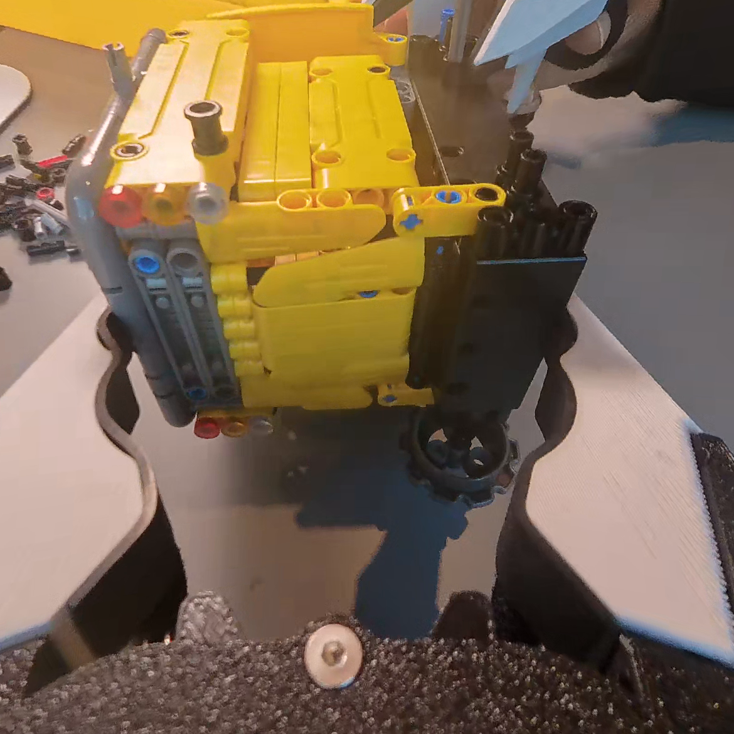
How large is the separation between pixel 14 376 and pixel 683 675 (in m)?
0.221

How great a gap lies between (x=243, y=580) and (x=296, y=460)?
0.044 metres

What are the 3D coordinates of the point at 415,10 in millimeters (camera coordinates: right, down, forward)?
(19, -142, 192)

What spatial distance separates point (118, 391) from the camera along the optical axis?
0.097 meters

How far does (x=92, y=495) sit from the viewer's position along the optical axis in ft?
0.240

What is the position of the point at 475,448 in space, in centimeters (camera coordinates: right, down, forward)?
(3.3, 2.4, 15.9)

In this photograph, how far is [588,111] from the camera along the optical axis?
346mm

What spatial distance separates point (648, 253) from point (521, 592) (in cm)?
25.8

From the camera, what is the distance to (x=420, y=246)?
10.3 cm

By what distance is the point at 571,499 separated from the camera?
7.6 centimetres

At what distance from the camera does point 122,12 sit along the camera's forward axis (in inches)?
11.33

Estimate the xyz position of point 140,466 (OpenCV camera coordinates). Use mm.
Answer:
(-35, 15, 78)

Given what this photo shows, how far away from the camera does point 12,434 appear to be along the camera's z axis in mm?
82

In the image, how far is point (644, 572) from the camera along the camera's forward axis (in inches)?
2.65

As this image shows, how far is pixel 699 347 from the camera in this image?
0.247 metres
